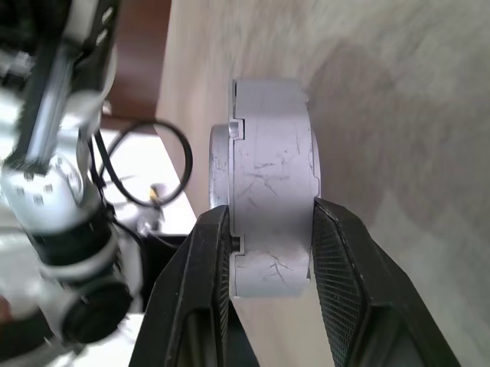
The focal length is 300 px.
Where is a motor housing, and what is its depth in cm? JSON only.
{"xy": [272, 183], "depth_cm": 9.1}
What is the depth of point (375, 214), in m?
0.118
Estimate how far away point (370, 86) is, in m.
0.120
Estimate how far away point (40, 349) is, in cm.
25.0
